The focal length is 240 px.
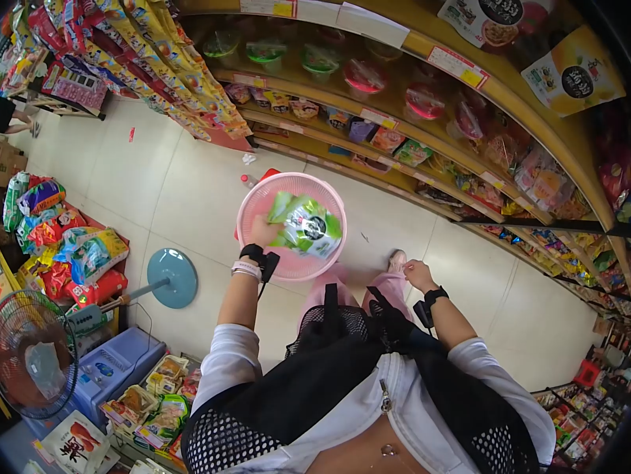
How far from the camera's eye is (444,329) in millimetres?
390

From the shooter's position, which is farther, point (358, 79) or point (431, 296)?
point (431, 296)

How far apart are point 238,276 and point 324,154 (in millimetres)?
807

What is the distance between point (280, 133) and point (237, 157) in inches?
11.56

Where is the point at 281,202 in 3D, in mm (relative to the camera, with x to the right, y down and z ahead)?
(-79, -80, 566)

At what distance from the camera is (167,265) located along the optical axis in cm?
128.0

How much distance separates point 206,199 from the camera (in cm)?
123.2

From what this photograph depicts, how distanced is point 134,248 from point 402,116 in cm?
156.4

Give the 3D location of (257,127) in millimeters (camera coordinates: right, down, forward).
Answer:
(-272, -519, 1050)

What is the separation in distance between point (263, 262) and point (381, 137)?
49.8cm

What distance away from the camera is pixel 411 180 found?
1.038 meters

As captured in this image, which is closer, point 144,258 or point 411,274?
point 411,274

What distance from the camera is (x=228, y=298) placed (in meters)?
0.400

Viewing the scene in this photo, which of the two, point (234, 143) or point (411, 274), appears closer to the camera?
point (411, 274)

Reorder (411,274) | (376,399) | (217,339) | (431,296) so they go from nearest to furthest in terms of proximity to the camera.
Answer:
(376,399), (217,339), (431,296), (411,274)

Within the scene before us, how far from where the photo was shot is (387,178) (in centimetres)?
105.5

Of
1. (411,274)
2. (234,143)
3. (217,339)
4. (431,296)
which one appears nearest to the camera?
(217,339)

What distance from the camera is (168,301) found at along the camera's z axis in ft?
4.033

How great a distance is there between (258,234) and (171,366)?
2.744 ft

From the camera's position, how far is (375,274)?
1229 millimetres

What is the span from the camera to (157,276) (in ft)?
4.050

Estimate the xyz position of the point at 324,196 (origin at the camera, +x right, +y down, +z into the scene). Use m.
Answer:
(0.028, -0.130, 0.773)

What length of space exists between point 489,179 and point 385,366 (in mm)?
582
